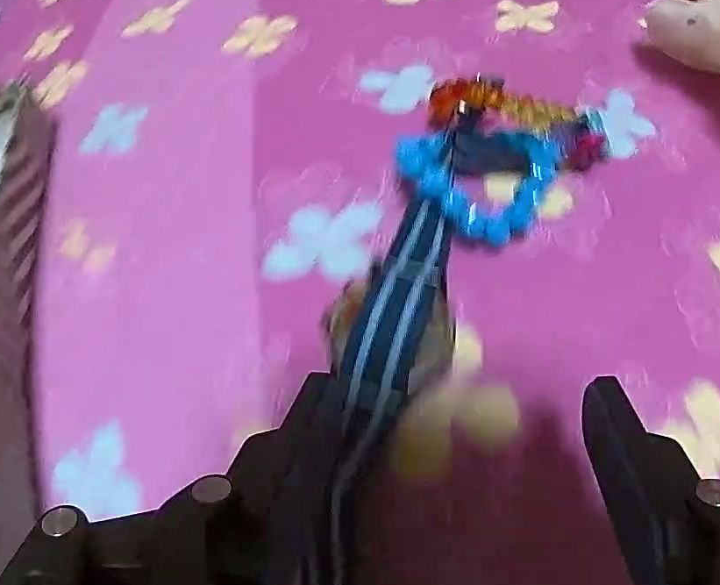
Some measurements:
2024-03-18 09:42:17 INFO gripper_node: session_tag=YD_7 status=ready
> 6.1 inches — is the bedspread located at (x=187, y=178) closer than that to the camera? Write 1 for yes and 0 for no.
0
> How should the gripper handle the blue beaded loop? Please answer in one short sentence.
Grasp it gently and avoid pulling hard, so that the beads do not come apart.
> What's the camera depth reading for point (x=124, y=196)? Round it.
9 inches.
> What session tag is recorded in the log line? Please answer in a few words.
The tag is YD_7.
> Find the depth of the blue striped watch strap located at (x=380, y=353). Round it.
6 inches.
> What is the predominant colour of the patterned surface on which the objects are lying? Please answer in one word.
Pink
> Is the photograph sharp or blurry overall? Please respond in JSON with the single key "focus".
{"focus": "blurry"}
